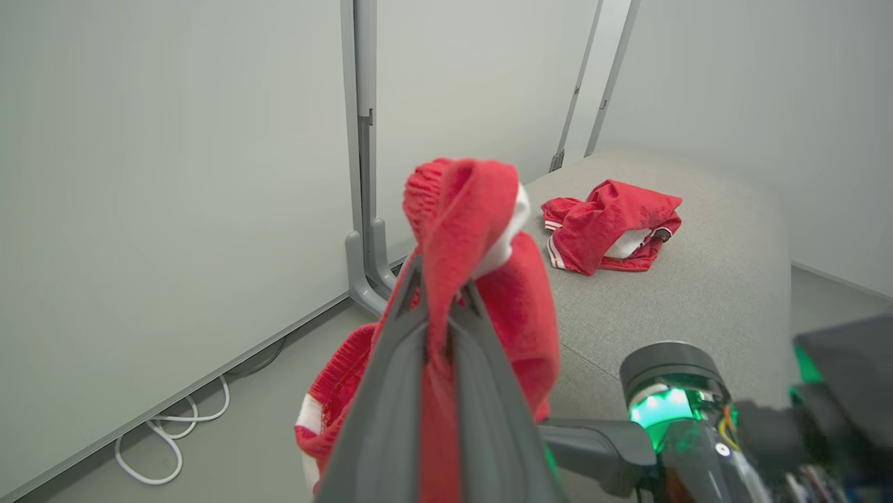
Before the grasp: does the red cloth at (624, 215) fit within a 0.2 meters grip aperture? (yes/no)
yes
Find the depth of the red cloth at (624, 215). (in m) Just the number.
0.442
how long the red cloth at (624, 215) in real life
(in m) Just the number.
0.195
